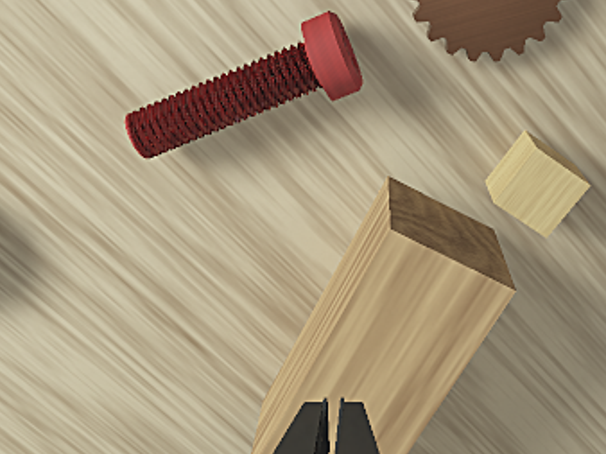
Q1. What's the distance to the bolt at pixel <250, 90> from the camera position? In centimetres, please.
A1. Its depth is about 24.4 centimetres.

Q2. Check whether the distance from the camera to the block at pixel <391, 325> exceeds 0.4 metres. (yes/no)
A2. no

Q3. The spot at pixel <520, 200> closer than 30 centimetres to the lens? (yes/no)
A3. yes

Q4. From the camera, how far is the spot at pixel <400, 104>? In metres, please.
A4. About 0.261 metres from the camera.

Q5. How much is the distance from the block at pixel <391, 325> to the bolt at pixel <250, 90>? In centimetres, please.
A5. 8.2 centimetres or so.

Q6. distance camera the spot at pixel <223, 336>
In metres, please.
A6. Around 0.298 metres.

